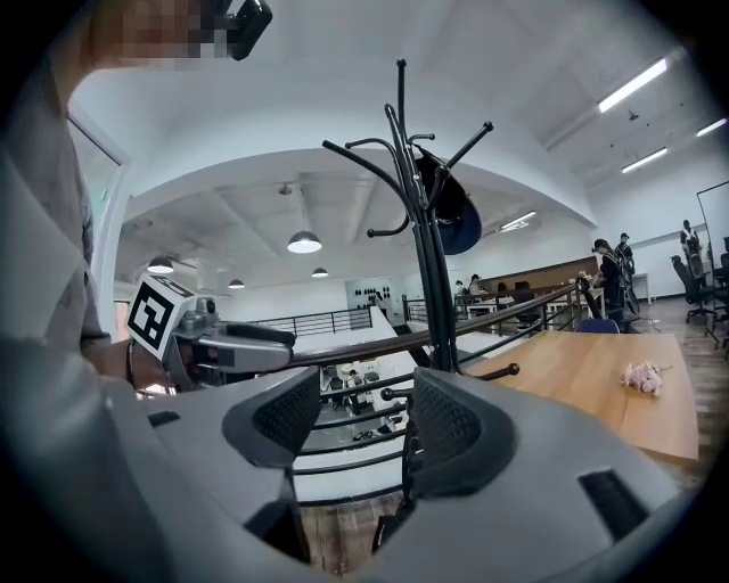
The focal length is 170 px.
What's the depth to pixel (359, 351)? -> About 0.818 m.
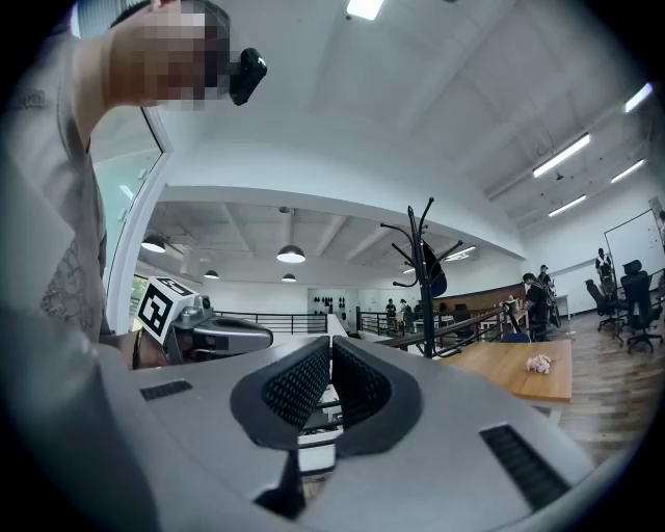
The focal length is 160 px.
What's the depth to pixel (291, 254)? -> About 2.573 m.
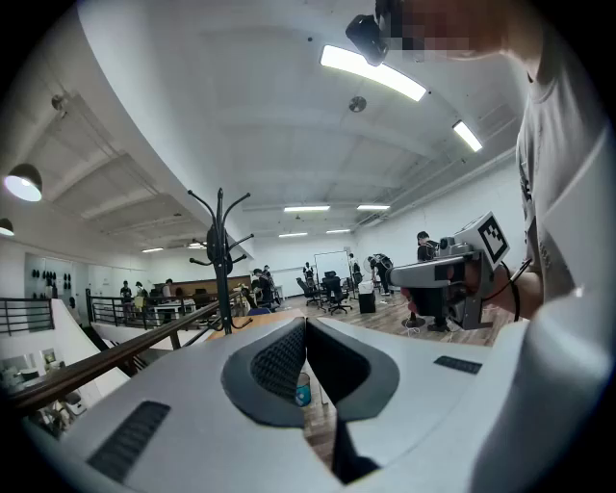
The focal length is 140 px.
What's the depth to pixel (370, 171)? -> About 3.509 m.
